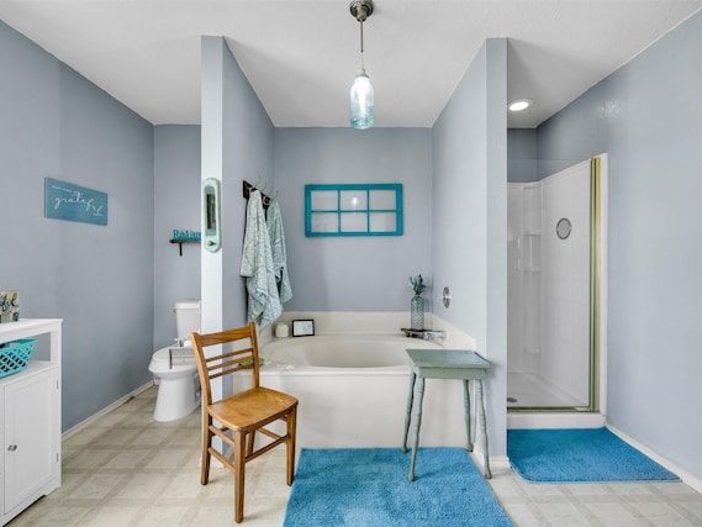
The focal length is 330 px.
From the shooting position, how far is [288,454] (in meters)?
1.69

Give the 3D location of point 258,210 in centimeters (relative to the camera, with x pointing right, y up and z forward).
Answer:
(-64, 37, 228)

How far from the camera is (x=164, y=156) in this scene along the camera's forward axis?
306cm

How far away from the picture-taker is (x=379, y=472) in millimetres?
1789

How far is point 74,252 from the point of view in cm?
223

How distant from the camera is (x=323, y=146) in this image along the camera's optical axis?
3.09 metres

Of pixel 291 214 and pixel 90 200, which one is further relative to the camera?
pixel 291 214

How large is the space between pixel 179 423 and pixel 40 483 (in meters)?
0.82

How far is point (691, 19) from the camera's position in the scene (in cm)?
165

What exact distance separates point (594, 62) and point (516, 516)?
2.60 metres

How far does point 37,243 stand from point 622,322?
366cm

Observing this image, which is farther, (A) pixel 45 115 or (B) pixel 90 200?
(B) pixel 90 200

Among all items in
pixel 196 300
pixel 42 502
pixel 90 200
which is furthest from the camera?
pixel 196 300

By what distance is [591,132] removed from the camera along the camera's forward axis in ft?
7.73

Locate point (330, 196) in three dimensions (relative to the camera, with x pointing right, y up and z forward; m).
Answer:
(-0.20, 0.63, 3.11)

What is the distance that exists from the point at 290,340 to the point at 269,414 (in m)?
1.25

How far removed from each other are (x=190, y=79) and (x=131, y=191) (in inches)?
43.4

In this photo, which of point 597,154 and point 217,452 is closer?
point 217,452

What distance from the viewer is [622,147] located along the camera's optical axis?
82.6 inches

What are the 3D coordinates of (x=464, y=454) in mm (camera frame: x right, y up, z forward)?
(673, -1132, 1935)

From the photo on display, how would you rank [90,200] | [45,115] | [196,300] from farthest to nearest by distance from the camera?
[196,300], [90,200], [45,115]

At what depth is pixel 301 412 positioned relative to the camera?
203 centimetres

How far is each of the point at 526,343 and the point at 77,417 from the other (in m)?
3.58
